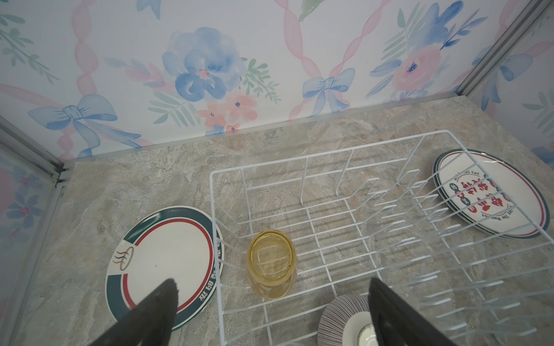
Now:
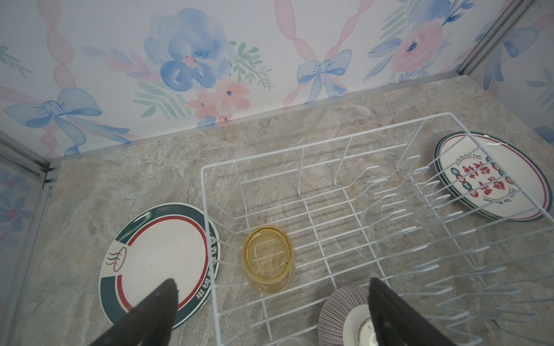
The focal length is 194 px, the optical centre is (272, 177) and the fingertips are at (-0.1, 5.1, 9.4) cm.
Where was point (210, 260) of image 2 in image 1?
[215, 261]
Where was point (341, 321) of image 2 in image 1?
[341, 327]
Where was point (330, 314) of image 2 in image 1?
[330, 320]
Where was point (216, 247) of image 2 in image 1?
[221, 250]
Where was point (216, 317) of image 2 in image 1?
[220, 314]
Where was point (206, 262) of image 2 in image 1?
[210, 265]
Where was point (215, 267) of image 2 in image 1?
[220, 267]
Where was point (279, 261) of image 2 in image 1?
[281, 266]
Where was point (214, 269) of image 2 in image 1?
[219, 269]
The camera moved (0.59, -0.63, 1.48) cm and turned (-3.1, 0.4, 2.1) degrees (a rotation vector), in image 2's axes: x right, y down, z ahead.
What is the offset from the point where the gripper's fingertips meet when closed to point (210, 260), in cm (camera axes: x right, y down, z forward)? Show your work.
Same point in image 1: (215, 261)
Lens distortion: small, but non-square pixels can throw off triangulation
Depth by eye ≈ 22.3 cm
Right of the camera ≈ -7.1 cm
Down from the camera ≈ 8.9 cm
From the fingertips = (right, down, depth) - fingertips = (-7.1, 8.9, 22.3) - (-0.1, 5.1, 9.4) = (-7.0, 3.8, 12.9) cm
Would the fingertips close on that exact spot? no
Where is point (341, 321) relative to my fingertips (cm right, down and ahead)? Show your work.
Same point in image 1: (341, 327)
Lens distortion: small
Corrected for the turn = (341, 327) rotated by (3.1, -0.4, -2.1) degrees = (342, 308)
Shift in y = 308 - 321 = -13 px
Pixels from centre = 308 - 177 = 131 px
Depth = (focal length · move down - pixels from centre · move ahead) / shift = (194 · (-0.63) - 131 · 1.48) / (-13) = (-122.22 - 193.88) / (-13) = -316.1 / (-13) = 24.3 cm
Right of the camera ≈ 8.7 cm
Down from the camera ≈ 16.8 cm
From the fingertips = (right, down, depth) - fingertips = (8.7, 16.8, 24.3) - (-0.1, 5.1, 9.4) = (8.8, 11.7, 14.9) cm
Would the fingertips close on that exact spot? no
